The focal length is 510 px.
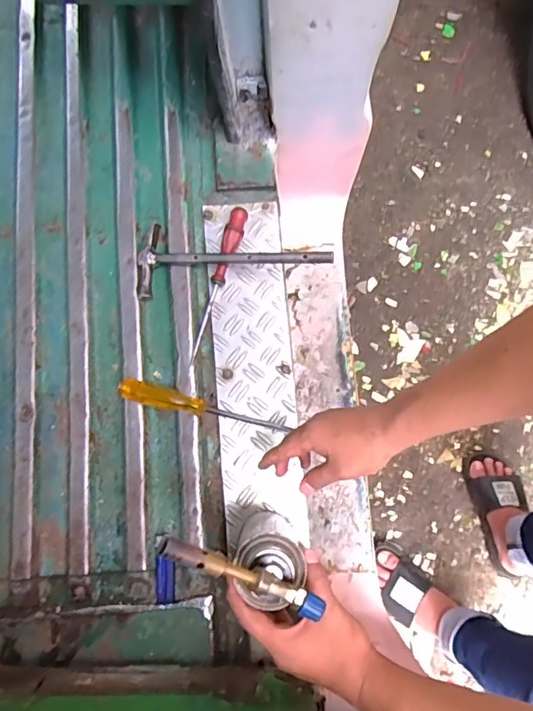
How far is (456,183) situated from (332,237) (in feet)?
1.954

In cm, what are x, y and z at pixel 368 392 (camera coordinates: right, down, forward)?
(23.3, 8.4, 116.0)

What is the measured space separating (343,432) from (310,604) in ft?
0.492

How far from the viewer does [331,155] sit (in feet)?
2.474

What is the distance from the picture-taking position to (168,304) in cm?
67.5

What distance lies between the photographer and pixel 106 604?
603 millimetres

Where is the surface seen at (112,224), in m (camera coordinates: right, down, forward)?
(-0.212, -0.181, 0.701)

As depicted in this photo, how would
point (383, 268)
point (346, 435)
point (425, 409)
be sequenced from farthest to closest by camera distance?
point (383, 268), point (346, 435), point (425, 409)

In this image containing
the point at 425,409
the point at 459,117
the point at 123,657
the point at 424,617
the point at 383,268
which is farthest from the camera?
the point at 459,117

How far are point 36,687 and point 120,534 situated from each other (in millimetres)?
168

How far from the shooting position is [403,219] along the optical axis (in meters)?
1.249

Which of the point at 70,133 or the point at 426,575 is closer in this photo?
the point at 70,133

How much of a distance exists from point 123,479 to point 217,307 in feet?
0.820

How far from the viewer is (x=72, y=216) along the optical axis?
0.700m

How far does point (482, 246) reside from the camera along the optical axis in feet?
4.104

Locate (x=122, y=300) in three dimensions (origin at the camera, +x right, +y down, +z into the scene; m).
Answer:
(-0.191, -0.073, 0.676)

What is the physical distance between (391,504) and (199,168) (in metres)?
0.788

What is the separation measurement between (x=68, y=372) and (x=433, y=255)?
3.005 ft

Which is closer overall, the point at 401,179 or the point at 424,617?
the point at 424,617

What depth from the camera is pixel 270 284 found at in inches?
26.78

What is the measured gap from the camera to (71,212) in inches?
27.66

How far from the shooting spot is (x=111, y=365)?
669 mm
